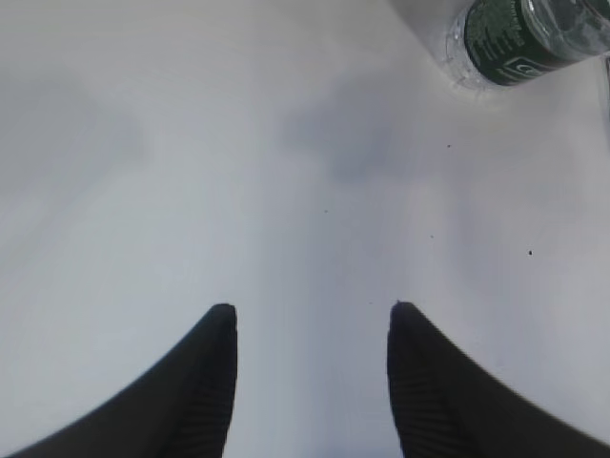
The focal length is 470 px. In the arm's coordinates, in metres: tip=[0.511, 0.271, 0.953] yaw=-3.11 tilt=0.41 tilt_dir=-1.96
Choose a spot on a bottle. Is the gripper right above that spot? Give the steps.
Bottle: pixel (505, 43)
Spot straight below the gripper: (261, 264)
Error right in the image ≈ 0.124 m
Error up in the image ≈ 0.122 m
Image right, in the arm's axes = (cos(yaw), sin(yaw)) = (cos(-3.11), sin(-3.11)) = (-1.000, -0.032)
Image up, in the arm's axes = (-sin(yaw), cos(yaw)) = (0.032, -1.000)
Move = error right × image right + error up × image up = 0.124 × (-1.000, -0.032) + 0.122 × (0.032, -1.000) = (-0.120, -0.126) m
New position = tip + move = (0.511, 0.271) + (-0.120, -0.126) = (0.391, 0.145) m
Distance to move = √((-0.120)² + (-0.126)²) = 0.174 m
Lined up (within 0.02 m)? 0.174 ≥ 0.02, so no
